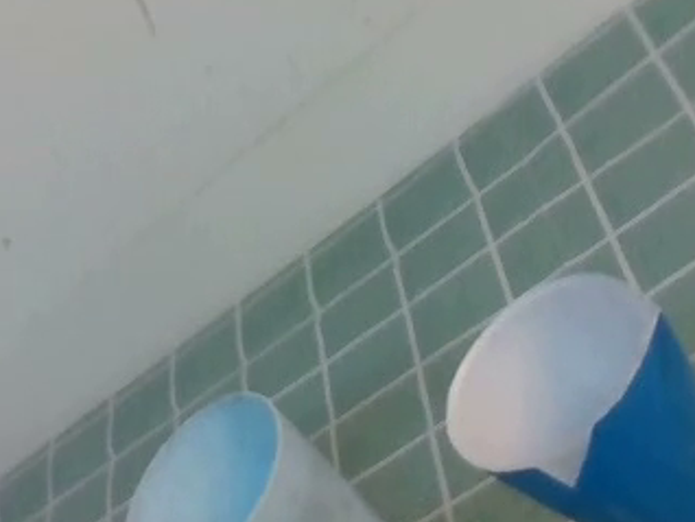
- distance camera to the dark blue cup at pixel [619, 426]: 296 mm
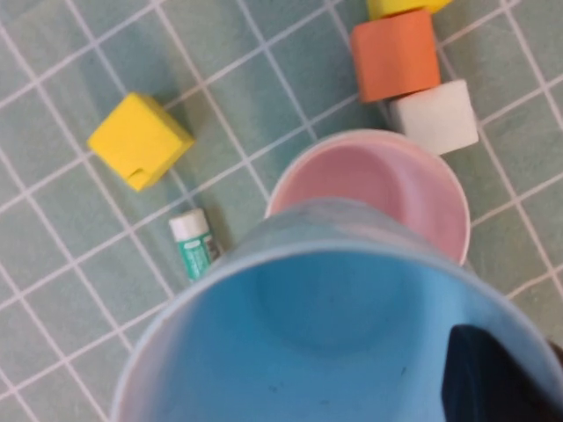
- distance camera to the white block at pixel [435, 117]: 264 mm
